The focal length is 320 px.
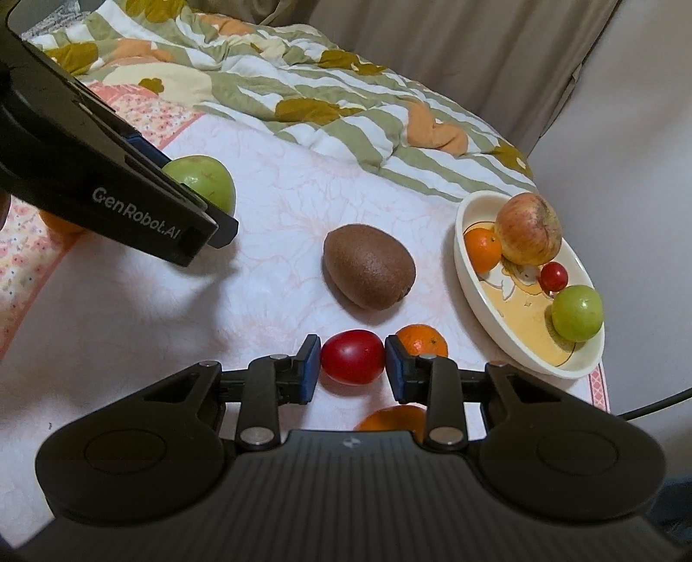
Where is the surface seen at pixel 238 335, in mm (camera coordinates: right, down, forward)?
(-63, 38, 171)

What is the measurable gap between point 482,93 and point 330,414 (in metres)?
1.44

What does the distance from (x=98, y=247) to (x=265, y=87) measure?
0.65 metres

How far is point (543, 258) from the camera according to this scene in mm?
259

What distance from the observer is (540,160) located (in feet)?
3.60

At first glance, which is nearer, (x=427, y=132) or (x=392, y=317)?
(x=392, y=317)

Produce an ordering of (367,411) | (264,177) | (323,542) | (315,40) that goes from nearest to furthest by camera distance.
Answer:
1. (323,542)
2. (367,411)
3. (264,177)
4. (315,40)

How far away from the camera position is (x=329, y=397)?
6.65 inches

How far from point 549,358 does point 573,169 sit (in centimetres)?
98.4

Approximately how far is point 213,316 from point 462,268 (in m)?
0.17

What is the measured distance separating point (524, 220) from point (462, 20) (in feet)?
3.88

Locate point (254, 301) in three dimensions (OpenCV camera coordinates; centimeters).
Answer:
(-5.7, 2.0, 18.7)

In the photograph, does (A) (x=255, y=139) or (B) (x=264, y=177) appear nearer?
(B) (x=264, y=177)

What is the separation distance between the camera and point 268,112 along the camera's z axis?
622 mm

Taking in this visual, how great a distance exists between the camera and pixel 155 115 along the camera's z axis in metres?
0.25

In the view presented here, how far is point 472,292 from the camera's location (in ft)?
0.72

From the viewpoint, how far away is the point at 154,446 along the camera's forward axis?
46 millimetres

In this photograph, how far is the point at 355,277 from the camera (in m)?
0.19

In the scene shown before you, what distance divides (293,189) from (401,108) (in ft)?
2.02

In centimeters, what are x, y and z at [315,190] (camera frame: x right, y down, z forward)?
(-2.9, -6.4, 26.0)

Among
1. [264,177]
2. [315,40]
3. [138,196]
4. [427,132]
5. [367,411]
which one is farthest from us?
[315,40]

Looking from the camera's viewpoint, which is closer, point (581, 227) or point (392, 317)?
point (392, 317)

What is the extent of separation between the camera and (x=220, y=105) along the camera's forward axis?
586 mm
